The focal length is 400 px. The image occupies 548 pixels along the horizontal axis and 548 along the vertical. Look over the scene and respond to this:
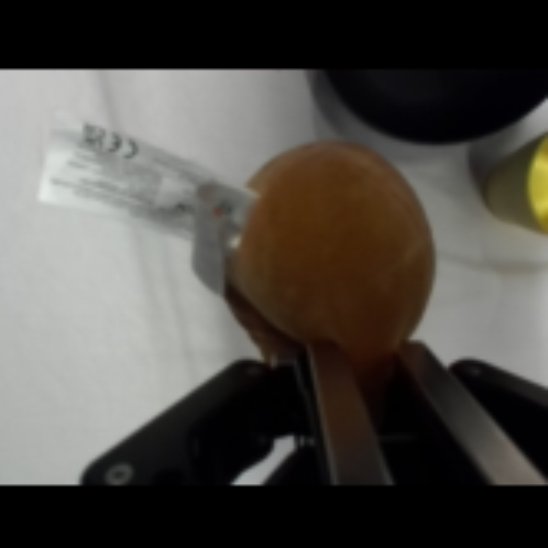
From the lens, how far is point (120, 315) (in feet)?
1.18

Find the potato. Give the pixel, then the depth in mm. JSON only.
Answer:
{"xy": [338, 255], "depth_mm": 123}

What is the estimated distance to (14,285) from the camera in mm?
360

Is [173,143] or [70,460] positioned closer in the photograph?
[173,143]

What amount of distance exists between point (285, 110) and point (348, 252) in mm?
243

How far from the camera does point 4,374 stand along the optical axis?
0.37 meters

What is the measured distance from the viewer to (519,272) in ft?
1.11

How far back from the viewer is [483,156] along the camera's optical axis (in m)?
0.33

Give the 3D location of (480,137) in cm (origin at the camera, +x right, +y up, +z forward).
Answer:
(13.3, 8.9, 26.7)

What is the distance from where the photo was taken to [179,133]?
1.102ft

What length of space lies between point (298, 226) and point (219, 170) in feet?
0.76

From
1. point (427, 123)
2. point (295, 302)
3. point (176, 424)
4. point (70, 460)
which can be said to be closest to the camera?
point (176, 424)

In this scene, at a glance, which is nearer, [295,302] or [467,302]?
[295,302]

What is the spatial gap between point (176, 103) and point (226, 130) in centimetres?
4.7

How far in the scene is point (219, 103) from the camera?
0.33 metres

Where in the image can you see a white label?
(123, 173)

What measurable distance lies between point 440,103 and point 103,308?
0.33 m

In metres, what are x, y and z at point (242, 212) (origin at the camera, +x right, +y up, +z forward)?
(-0.010, 0.020, 0.132)

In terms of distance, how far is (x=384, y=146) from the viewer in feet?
1.08
